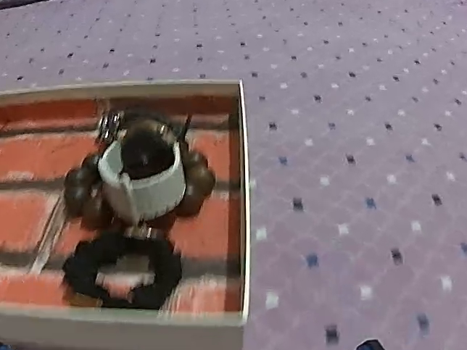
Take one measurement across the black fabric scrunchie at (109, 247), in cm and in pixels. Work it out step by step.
True size ≈ 6.4 cm
Edges: (64, 265), (182, 276)
Size in the image = √((182 - 64)² + (276 - 265)²) = 119 px
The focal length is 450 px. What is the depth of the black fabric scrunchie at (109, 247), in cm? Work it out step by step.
Distance = focal length × true size / size in the image = 450 × 6.4 / 119 = 24.2 cm
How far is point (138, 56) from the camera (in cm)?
49.4
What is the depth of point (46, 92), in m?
0.374
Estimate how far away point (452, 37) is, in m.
0.543
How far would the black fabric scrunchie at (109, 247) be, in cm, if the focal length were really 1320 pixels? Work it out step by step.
Distance = focal length × true size / size in the image = 1320 × 6.4 / 119 = 71.0 cm
